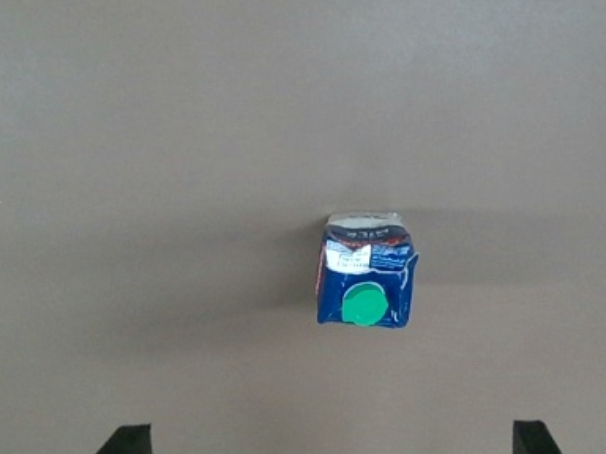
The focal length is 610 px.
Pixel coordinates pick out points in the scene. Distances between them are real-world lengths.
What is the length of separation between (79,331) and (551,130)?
21.79 inches

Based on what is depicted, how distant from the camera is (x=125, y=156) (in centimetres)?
65.9

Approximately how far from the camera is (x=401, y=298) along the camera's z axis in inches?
18.03

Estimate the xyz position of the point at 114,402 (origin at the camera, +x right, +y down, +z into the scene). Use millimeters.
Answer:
(-210, 198, 720)

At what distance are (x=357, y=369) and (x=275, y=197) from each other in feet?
0.693

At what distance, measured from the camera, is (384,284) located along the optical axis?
450 millimetres

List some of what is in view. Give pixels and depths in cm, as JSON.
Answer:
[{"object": "milk", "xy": [365, 270], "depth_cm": 44.8}]

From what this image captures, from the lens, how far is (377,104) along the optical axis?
61.7cm

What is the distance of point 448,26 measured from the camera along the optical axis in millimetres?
593

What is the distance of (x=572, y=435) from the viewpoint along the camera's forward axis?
668 millimetres

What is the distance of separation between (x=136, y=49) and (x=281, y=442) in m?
0.455

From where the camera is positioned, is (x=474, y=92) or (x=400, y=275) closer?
(x=400, y=275)

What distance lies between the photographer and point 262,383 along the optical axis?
2.282 ft

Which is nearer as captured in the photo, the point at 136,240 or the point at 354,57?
the point at 354,57

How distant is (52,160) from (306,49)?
291 millimetres

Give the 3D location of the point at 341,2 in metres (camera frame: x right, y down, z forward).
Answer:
(0.039, -0.224, 0.601)

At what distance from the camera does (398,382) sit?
67.8 centimetres

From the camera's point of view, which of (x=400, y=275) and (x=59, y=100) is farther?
(x=59, y=100)
